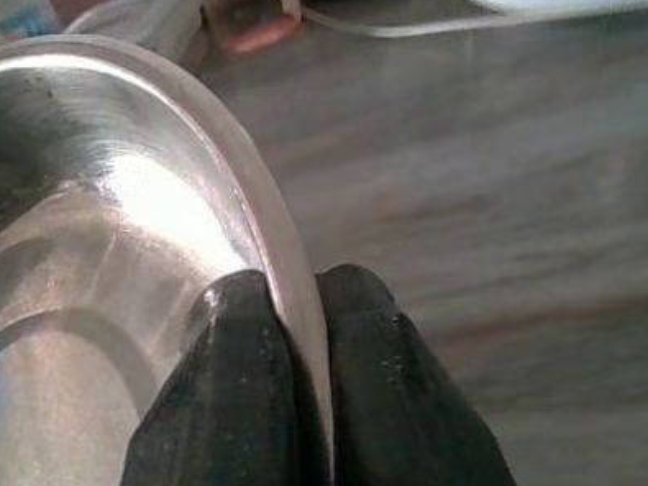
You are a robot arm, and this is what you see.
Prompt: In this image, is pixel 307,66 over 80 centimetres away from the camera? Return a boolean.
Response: false

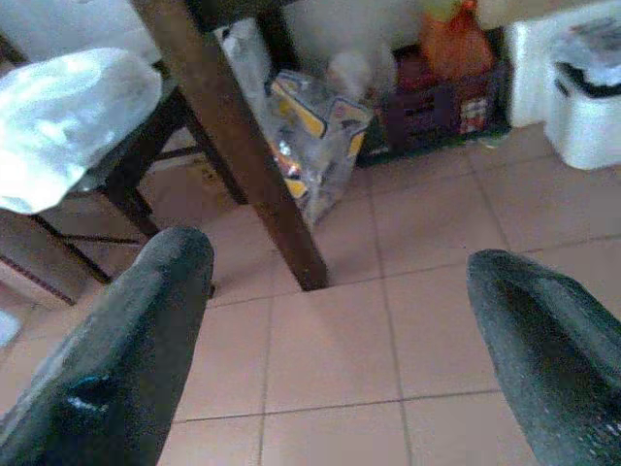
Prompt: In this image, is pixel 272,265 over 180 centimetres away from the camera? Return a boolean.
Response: false

